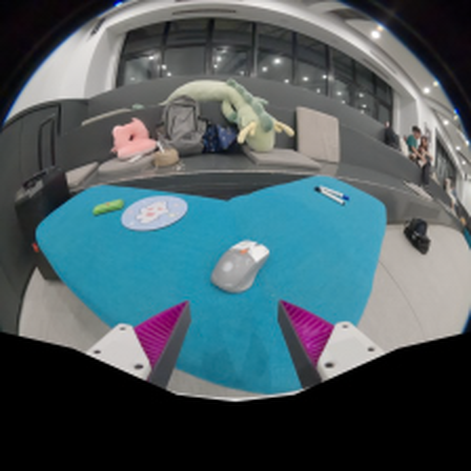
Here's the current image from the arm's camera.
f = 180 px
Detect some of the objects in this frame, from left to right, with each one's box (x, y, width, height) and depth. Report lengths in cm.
1. green object: [93, 200, 31, 14], 47.3 cm
2. beige cushion: [99, 153, 54, 28], 82.2 cm
3. pink neck pillow: [111, 118, 47, 42], 102.2 cm
4. round blue mouse pad: [122, 196, 65, 35], 47.8 cm
5. green dragon plush toy: [162, 80, 132, 71], 99.2 cm
6. gray backpack: [162, 97, 44, 59], 102.2 cm
7. dark blue bag: [202, 124, 19, 29], 114.2 cm
8. gray computer mouse: [210, 240, 59, 52], 28.8 cm
9. dark blue bag: [217, 124, 21, 25], 108.9 cm
10. beige cushion: [242, 145, 80, 25], 109.4 cm
11. beige cushion: [296, 107, 45, 57], 128.4 cm

